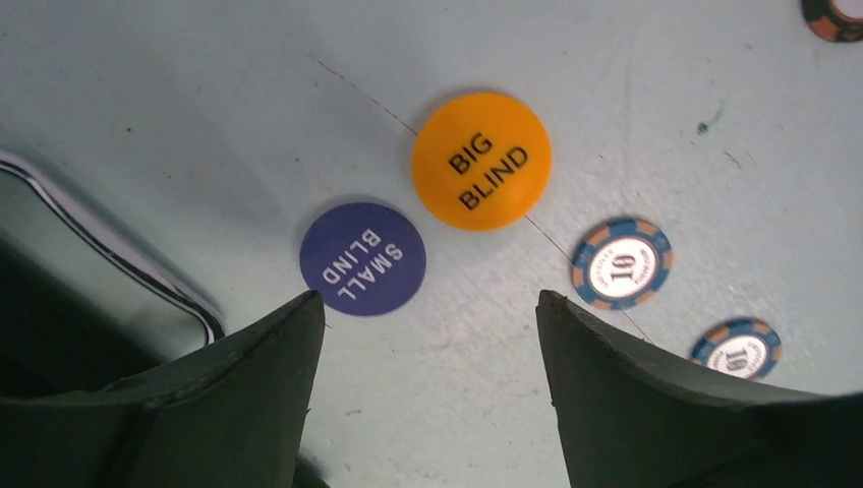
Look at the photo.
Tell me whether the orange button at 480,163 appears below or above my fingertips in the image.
above
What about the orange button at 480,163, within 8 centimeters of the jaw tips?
yes
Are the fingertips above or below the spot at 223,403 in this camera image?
above
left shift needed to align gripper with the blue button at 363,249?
yes
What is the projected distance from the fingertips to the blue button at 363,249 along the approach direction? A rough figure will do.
2 centimeters
